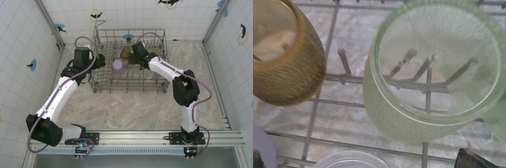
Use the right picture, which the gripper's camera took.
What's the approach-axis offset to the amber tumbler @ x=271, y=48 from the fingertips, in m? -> 0.045 metres
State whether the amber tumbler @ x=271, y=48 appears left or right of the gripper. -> left
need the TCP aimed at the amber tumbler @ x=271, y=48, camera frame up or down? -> up
